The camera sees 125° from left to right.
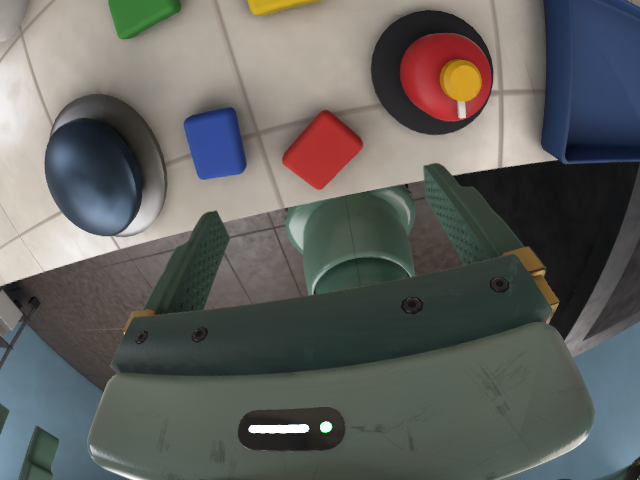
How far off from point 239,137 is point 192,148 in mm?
37

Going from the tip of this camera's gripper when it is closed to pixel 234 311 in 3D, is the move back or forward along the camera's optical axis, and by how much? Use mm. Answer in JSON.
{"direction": "back", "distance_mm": 82}

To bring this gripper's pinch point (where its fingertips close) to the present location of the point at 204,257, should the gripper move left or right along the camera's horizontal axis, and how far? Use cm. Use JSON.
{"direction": "left", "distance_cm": 5.5}

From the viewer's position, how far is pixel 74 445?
2.075m

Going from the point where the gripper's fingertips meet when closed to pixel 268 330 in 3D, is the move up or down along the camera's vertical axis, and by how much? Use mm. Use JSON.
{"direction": "down", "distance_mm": 40}

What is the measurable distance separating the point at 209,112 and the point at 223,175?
0.050 m

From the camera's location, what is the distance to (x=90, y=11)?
0.132m

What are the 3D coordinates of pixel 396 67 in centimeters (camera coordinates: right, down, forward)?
(5.2, -11.7, 17.0)

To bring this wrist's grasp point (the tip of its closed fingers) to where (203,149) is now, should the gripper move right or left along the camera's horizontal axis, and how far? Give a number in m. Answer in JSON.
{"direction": "left", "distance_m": 0.086}

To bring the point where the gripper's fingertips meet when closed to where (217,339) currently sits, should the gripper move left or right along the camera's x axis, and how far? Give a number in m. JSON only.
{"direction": "left", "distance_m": 0.024}

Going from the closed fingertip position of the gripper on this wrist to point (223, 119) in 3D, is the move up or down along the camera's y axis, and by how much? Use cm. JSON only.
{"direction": "up", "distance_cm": 6.5}

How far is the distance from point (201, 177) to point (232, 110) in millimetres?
58

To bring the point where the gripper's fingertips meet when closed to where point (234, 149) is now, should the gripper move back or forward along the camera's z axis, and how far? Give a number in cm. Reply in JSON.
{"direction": "forward", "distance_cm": 4.9}

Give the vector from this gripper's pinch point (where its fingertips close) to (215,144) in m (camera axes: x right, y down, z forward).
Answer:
(-0.076, -0.050, 0.046)

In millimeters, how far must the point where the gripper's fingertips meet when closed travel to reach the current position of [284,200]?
101

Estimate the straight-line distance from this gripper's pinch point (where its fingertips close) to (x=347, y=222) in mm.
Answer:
670

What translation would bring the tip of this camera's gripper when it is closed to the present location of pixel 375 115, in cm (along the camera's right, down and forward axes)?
(4.2, -7.4, 5.2)

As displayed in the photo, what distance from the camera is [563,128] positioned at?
16.7cm

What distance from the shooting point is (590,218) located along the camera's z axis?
1.147ft

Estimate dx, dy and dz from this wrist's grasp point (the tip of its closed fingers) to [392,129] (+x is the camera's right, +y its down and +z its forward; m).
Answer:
(0.056, -0.065, 0.058)
